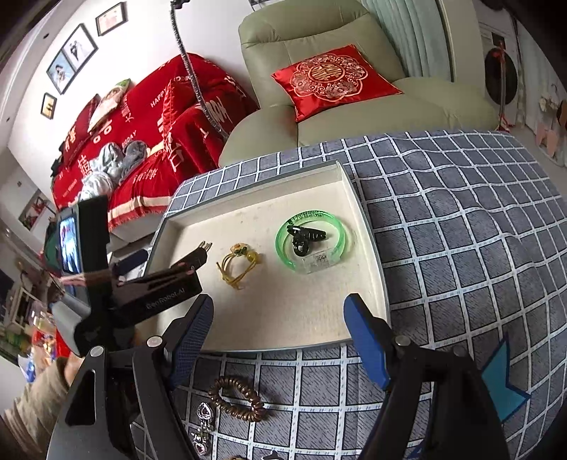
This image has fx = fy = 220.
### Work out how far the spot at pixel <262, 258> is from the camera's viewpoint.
Maybe 24.8 centimetres.

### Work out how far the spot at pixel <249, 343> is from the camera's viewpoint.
19.5 centimetres or so.

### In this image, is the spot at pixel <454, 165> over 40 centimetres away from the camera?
No

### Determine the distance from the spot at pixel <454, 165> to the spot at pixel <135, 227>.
Close to 143.9 centimetres.

